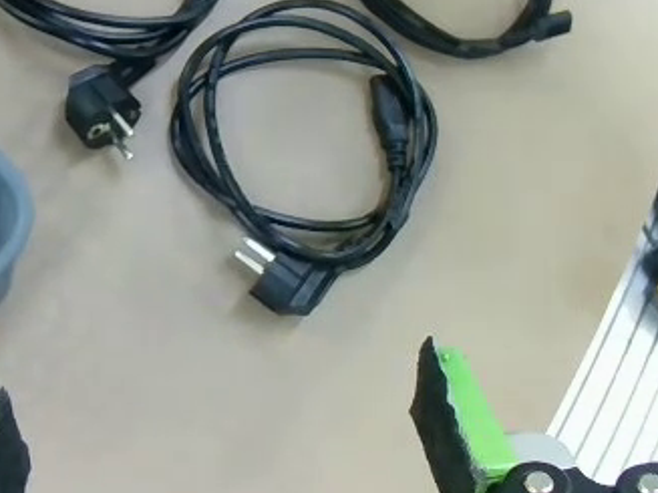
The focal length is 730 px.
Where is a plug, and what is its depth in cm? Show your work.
Position in the image: (290, 284)
Endpoints: (268, 307), (287, 258)
Apparent size = √((287 - 268)² + (307 - 258)²) = 53 px
True size ≈ 2.7 cm
Distance from the camera = focal length · true size / apparent size = 730 · 2.7 / 53 = 37.2 cm
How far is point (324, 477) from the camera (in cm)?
38.3
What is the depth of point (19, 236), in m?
0.250
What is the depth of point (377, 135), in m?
0.442
